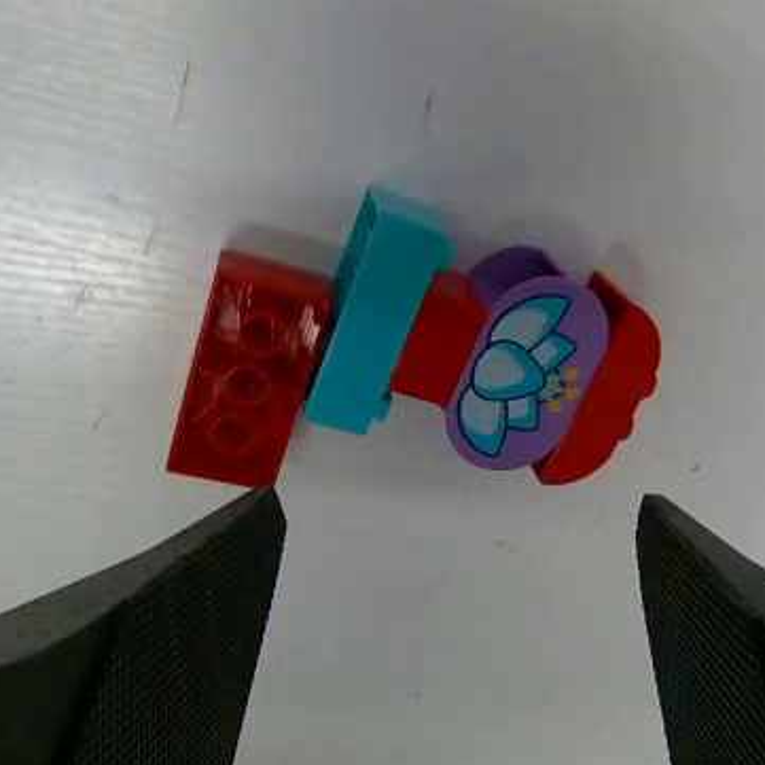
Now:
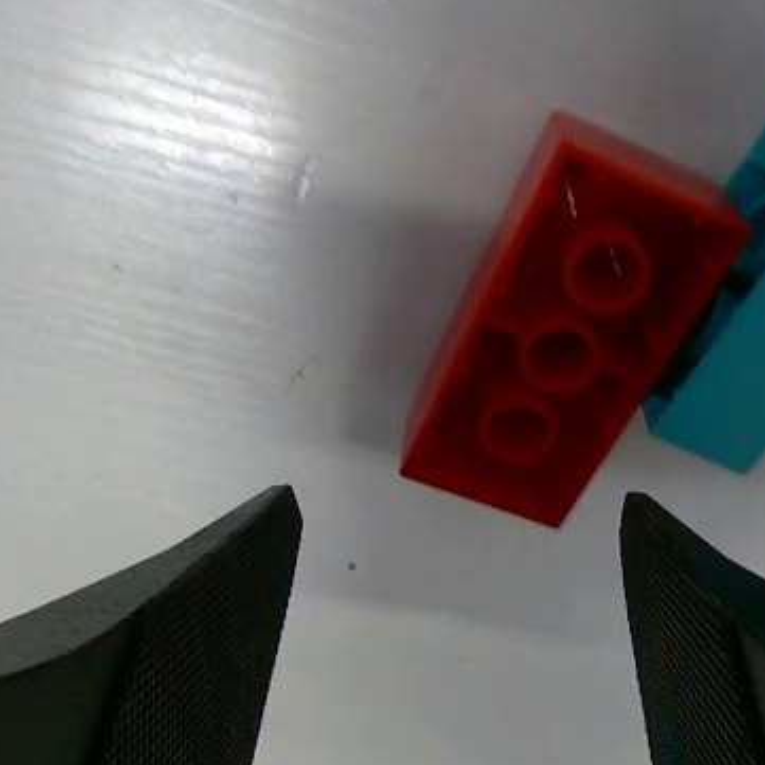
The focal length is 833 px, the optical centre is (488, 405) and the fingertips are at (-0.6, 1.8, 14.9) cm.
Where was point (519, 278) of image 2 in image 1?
[211, 345]
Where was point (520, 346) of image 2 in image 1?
[222, 383]
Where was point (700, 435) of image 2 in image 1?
[331, 416]
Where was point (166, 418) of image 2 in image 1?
[12, 467]
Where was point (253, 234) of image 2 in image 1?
[55, 340]
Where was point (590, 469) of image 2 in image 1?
[281, 450]
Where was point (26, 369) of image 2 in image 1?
out of view
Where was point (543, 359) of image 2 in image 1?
[237, 389]
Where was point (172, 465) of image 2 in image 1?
[18, 498]
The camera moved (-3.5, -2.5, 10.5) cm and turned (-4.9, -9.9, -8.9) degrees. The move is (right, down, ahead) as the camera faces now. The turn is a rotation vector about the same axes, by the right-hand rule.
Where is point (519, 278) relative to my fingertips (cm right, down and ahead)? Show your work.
In image 1: (211, 345)
Lens distortion: small
Corrected for the turn = (211, 345) rotated by (4.9, 9.9, 8.9) degrees = (378, 247)
Shift in x = 378 − 519 = -141 px
Pixels from centre = 378 − 488 = -110 px
Depth = (focal length × move right − pixels from centre × move ahead) / shift = (833 × (-3.5) − (-110) × 10.5) / (-141) = (-2915.5 − (-1155)) / (-141) = -1760.5 / (-141) = 12.5 cm
Right of the camera = (x − centre x) × depth / focal length = (519 − 488) × 12.5 / 833 = 0.5 cm
Down from the camera = (y − centre y) × depth / focal length = (278 − 405) × 12.5 / 833 = -1.9 cm
Offset = (right, down, depth) − fingertips = (0.5, -1.9, 12.5) − (-0.6, 1.8, 14.9) = (1.1, -3.7, -2.4) cm
Between the fingers? no
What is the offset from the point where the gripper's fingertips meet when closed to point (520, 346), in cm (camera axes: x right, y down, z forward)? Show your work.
In image 1: (222, 383)
Lens distortion: small
Corrected for the turn = (222, 383) rotated by (4.9, 9.9, 8.9) degrees = (384, 285)
Shift in x = 384 − 520 = -136 px
Pixels from centre = 384 − 488 = -104 px
Depth = (focal length × move right − pixels from centre × move ahead) / shift = (833 × (-3.5) − (-104) × 10.5) / (-136) = (-2915.5 − (-1092)) / (-136) = -1823.5 / (-136) = 13.4 cm
Right of the camera = (x − centre x) × depth / focal length = (520 − 488) × 13.4 / 833 = 0.5 cm
Down from the camera = (y − centre y) × depth / focal length = (346 − 405) × 13.4 / 833 = -0.9 cm
Offset = (right, down, depth) − fingertips = (0.5, -0.9, 13.4) − (-0.6, 1.8, 14.9) = (1.1, -2.7, -1.5) cm
Between the fingers? no
